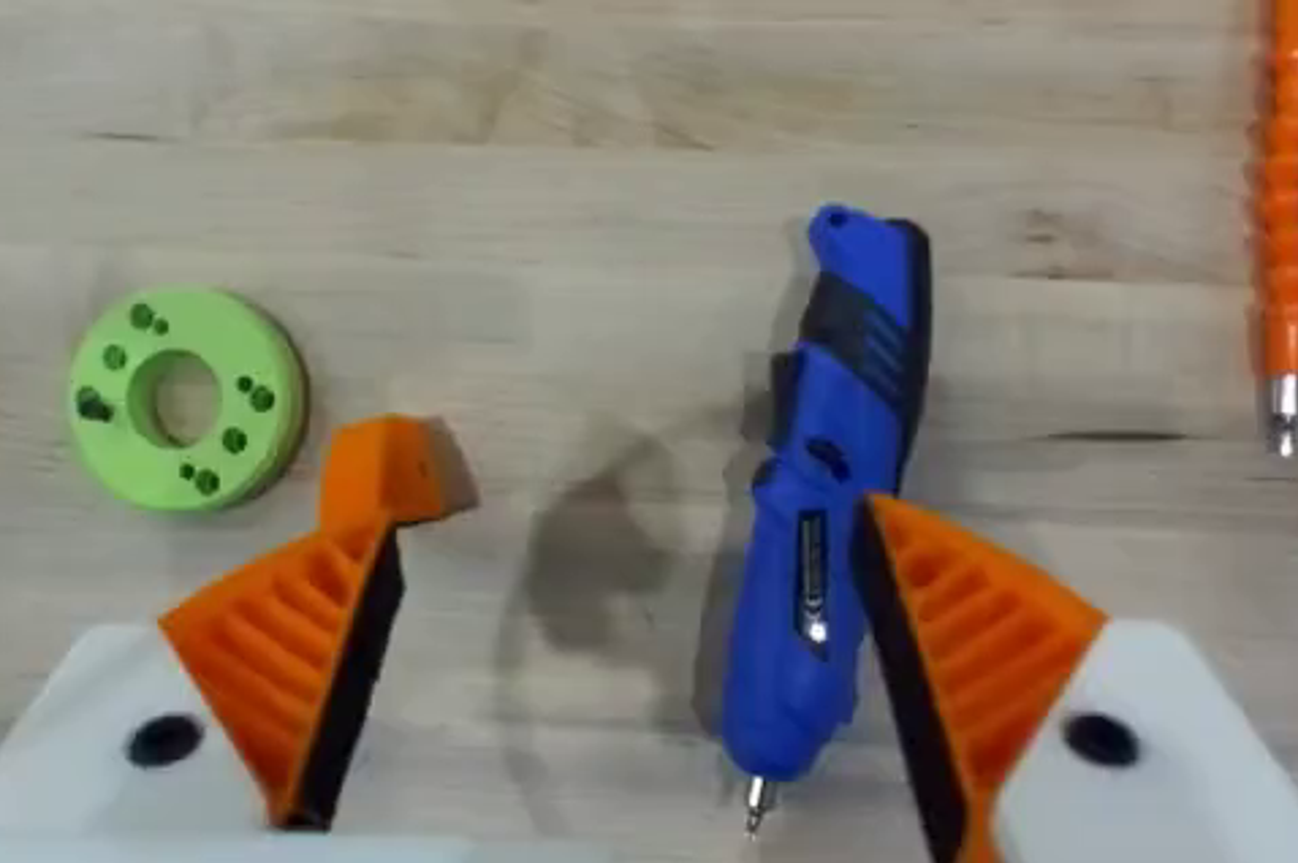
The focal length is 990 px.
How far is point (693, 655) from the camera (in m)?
0.383
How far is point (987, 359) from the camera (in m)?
0.375
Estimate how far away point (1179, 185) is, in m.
0.370
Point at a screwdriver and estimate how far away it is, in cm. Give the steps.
Position in the image: (824, 503)
Opposite edges: (749, 823), (885, 222)
Apparent size = √((885 - 749)² + (823 - 222)²) = 616 px
True size ≈ 21.9 cm
Distance from the camera = focal length · true size / apparent size = 990 · 21.9 / 616 = 35.2 cm
